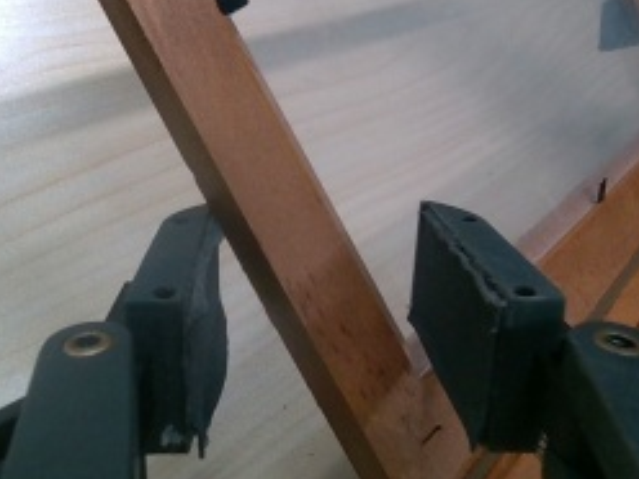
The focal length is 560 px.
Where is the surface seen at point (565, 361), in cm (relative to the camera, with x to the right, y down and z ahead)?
(2.9, 1.4, 6.9)

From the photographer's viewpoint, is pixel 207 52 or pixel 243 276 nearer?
pixel 207 52

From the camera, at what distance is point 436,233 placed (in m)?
0.089

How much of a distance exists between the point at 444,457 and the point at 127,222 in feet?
0.374

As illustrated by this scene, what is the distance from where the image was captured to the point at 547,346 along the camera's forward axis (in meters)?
0.073

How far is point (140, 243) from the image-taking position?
0.165m

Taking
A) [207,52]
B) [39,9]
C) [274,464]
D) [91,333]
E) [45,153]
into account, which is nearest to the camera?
[91,333]

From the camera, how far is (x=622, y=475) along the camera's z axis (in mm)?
55

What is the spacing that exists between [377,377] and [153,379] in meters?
0.038

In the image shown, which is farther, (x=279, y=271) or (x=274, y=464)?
(x=274, y=464)

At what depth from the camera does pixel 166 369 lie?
7.0 centimetres

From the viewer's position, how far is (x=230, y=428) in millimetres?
144

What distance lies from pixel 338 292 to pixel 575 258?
0.089 metres

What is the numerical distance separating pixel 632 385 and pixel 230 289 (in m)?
0.122

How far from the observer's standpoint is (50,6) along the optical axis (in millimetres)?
209

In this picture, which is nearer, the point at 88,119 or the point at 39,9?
the point at 88,119

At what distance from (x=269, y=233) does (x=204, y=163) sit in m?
0.015

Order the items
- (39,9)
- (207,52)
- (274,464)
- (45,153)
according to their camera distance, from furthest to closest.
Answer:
1. (39,9)
2. (45,153)
3. (274,464)
4. (207,52)

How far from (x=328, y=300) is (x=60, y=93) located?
0.477 feet

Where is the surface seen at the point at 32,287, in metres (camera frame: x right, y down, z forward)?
(-0.077, 0.013, 0.143)

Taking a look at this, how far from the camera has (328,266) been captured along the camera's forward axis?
0.091 m

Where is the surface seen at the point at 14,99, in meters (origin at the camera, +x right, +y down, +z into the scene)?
(-0.102, -0.047, 0.176)

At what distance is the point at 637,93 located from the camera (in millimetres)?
218
